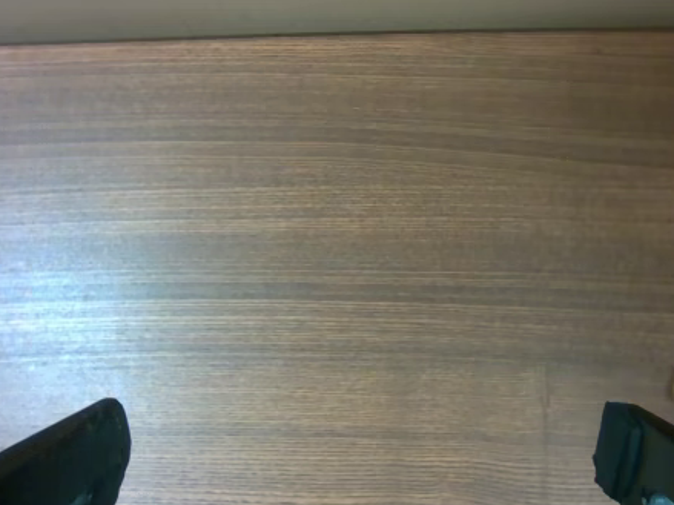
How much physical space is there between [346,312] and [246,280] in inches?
3.25

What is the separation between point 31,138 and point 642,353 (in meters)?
0.53

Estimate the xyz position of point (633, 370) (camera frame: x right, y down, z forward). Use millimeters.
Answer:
(222, 89, 357)

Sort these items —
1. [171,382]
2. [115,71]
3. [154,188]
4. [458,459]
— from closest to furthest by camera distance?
[458,459] < [171,382] < [154,188] < [115,71]

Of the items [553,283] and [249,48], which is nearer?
[553,283]

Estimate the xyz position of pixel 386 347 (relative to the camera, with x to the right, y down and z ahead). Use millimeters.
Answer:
(38, 72, 376)

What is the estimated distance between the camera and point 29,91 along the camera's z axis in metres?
0.45

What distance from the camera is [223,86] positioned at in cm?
43.7

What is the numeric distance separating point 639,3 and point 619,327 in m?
0.27

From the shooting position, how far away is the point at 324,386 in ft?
1.23

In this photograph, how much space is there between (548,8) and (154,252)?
38.8 centimetres

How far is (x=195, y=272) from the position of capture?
15.84 inches

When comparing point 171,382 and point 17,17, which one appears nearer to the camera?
point 171,382

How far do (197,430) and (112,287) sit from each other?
5.14 inches

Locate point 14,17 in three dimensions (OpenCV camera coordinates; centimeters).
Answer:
(-27.7, -20.3, 44.3)

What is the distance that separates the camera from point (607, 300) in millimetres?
369

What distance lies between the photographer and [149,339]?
1.291ft

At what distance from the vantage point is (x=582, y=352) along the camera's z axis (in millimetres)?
363

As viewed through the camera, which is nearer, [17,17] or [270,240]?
[270,240]

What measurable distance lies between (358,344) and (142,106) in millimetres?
276

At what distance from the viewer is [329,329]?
1.257 feet

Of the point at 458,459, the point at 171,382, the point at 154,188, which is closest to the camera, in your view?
the point at 458,459

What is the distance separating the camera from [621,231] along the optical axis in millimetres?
380
